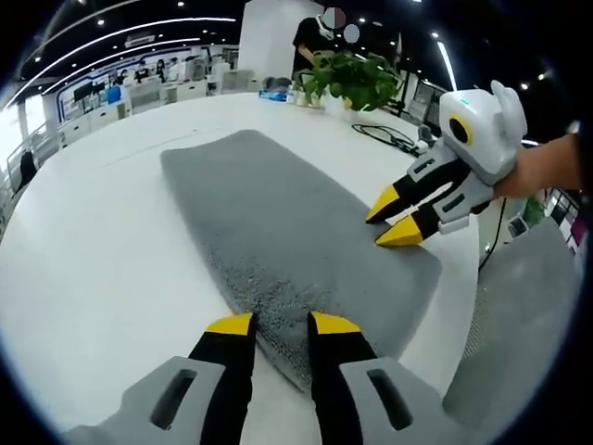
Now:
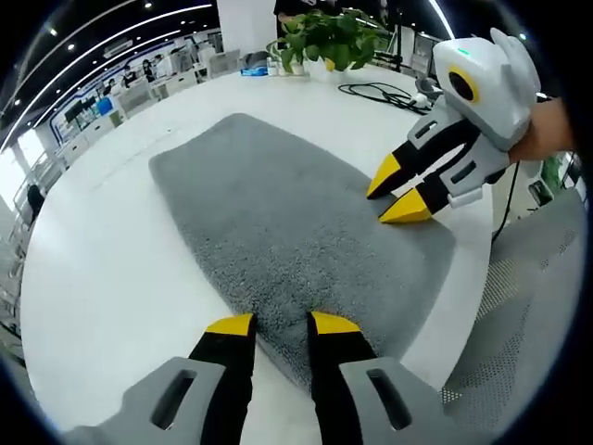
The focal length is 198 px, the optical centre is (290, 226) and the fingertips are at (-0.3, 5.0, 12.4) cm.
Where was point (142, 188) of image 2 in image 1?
[149, 180]
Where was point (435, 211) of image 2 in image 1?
[427, 237]
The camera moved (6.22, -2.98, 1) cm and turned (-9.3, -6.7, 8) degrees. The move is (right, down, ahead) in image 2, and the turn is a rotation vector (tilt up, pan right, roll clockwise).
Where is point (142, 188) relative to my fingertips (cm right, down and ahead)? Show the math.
Match in image 1: (149, 180)
Lens distortion: too large to triangulate
Estimated depth ≈ 23.2 cm
Right of the camera ≈ -22.4 cm
Down from the camera ≈ -5.7 cm
Offset = (right, down, depth) - fingertips = (-22.4, -5.7, 23.2) - (-0.3, 5.0, 12.4) = (-22.1, -10.7, 10.8) cm
Would closing now pinch that exact spot? no
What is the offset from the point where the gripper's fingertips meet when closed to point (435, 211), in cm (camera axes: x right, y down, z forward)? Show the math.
Match in image 1: (427, 237)
Lens distortion: too large to triangulate
Estimated depth ≈ 13.0 cm
Right of the camera ≈ 12.0 cm
Down from the camera ≈ -1.2 cm
Offset = (right, down, depth) - fingertips = (12.0, -1.2, 13.0) - (-0.3, 5.0, 12.4) = (12.3, -6.2, 0.6) cm
Would closing now pinch that exact spot? no
